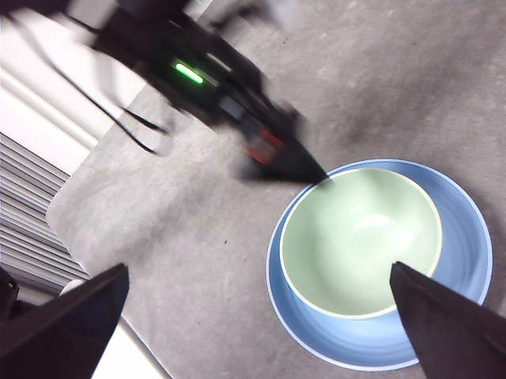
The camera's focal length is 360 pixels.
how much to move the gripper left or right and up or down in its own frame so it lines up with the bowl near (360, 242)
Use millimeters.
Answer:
Right 99 mm; down 103 mm
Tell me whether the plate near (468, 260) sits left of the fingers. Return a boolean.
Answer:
False
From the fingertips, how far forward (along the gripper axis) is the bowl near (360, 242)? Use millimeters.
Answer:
203 mm
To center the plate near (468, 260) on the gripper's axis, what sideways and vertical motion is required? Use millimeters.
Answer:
Right 171 mm; down 90 mm
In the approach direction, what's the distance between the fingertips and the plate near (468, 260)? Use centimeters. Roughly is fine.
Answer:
15 cm
